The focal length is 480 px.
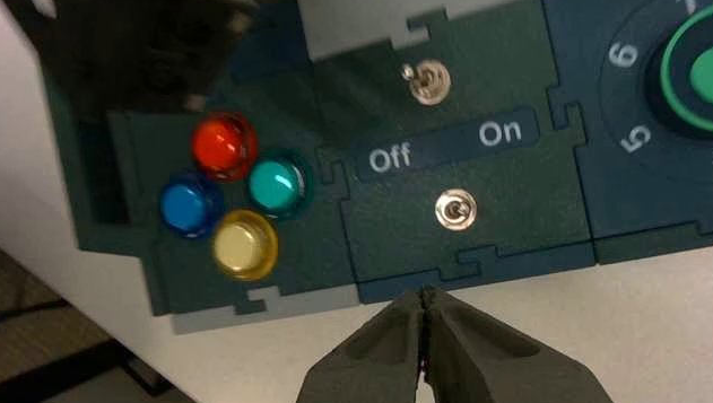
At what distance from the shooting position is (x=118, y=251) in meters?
0.25

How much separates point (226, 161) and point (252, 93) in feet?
0.11

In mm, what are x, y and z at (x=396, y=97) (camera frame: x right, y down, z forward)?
(17, -44, 204)

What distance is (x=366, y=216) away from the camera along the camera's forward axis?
0.21 metres

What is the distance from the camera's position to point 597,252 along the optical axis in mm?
180

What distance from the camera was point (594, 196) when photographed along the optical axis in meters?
0.18

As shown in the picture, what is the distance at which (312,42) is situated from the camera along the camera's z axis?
0.707 feet

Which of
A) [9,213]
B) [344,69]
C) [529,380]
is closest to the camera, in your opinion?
[529,380]

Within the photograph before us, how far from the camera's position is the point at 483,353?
0.09 metres

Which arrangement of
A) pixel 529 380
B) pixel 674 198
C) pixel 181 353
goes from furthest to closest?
pixel 181 353
pixel 674 198
pixel 529 380

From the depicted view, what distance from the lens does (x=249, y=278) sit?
0.736 ft

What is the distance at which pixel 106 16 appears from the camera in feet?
0.34

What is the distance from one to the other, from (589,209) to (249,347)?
0.24 metres

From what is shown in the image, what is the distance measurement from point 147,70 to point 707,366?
25.7 centimetres

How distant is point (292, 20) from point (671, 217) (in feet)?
0.58

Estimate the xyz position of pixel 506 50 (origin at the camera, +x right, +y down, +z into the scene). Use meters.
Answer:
(0.060, -0.061, 0.190)

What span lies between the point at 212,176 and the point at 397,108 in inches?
3.59

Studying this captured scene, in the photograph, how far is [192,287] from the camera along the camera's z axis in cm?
23.6

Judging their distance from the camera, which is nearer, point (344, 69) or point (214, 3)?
point (214, 3)

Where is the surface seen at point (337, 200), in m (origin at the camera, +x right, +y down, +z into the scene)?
(-0.008, 0.000, 0.213)

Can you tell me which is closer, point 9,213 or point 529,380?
point 529,380

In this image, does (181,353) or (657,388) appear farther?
(181,353)

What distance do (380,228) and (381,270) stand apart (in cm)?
1.8
